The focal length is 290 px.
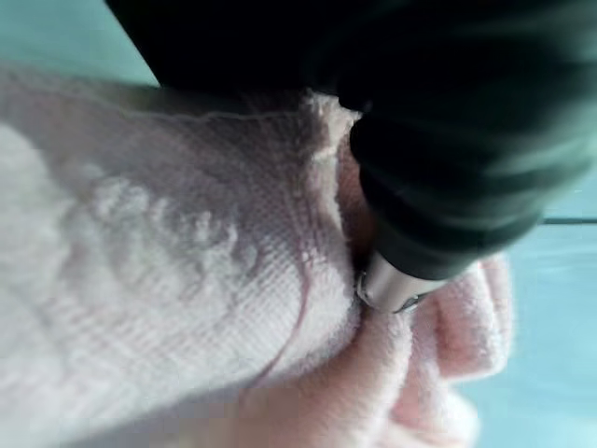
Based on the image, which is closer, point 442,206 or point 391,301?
point 442,206

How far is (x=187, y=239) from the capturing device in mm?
81

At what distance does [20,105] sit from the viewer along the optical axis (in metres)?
0.066

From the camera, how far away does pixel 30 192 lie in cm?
7.1

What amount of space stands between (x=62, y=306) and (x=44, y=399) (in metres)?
0.030

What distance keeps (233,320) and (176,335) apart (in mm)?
20

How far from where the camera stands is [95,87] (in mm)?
73

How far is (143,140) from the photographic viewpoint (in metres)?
0.076

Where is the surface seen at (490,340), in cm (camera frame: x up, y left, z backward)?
(-3.2, -5.9, -9.4)

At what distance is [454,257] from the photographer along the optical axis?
0.230 ft

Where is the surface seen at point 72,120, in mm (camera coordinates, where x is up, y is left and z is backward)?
(30, 57, -72)

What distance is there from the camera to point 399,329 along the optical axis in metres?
0.092

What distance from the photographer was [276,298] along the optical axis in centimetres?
8.4

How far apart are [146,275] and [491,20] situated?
0.311 ft

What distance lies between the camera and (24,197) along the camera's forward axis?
0.071 meters

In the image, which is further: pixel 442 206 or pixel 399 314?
pixel 399 314

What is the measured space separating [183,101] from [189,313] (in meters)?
0.062

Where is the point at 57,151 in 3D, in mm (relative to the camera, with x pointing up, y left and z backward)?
(22, 61, -73)
